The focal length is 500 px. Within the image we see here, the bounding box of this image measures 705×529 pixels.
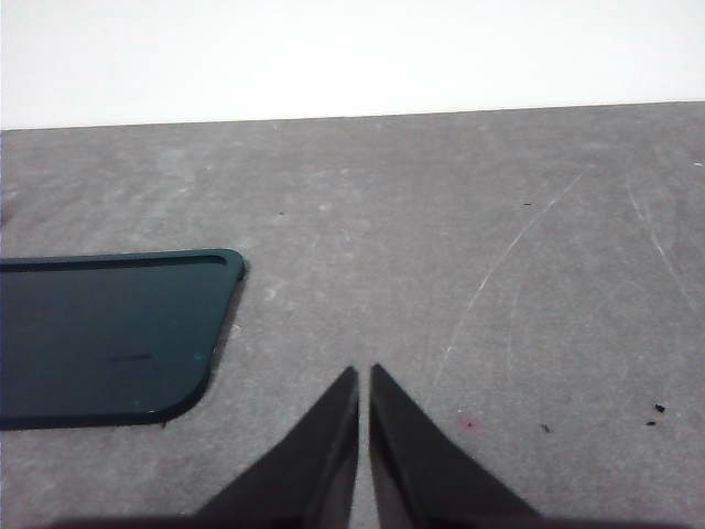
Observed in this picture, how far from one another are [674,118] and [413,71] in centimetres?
34.1

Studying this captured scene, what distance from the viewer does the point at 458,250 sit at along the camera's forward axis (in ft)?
1.296

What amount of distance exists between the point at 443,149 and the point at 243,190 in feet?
0.775

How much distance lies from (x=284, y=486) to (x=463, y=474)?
0.027m

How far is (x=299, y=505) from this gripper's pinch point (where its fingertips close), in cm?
5.6

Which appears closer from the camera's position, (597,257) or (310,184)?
(597,257)

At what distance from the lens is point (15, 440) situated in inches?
10.11

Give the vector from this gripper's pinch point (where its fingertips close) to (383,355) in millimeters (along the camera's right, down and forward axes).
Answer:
(13, 26, 176)

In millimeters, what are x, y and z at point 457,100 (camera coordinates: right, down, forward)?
(131, -221, 678)

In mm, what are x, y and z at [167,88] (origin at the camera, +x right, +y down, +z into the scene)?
(-261, -236, 675)

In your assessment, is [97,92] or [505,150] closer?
[505,150]

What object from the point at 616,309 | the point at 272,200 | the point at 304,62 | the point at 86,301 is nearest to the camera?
the point at 616,309

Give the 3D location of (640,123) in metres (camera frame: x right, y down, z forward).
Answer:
(0.350, -0.174, 0.625)

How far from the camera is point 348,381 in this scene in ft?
0.365

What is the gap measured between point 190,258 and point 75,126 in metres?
0.453

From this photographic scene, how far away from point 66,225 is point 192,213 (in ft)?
0.369

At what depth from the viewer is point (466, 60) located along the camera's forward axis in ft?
2.135

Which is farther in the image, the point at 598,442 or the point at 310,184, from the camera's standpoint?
the point at 310,184

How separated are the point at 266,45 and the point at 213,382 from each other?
50.3cm

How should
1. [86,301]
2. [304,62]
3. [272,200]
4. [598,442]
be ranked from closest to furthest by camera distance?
[598,442] < [86,301] < [272,200] < [304,62]

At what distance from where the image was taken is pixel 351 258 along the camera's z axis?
1.286 ft

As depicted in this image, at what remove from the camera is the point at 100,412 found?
26.5cm

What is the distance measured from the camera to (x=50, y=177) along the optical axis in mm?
554

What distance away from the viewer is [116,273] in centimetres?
38.1

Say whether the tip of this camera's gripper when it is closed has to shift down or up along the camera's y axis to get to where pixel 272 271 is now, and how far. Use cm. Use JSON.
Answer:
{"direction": "up", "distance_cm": 2.3}

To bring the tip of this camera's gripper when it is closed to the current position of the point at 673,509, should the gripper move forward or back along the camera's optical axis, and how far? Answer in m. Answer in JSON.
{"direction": "forward", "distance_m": 0.089}

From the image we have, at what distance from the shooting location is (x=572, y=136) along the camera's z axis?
0.601m
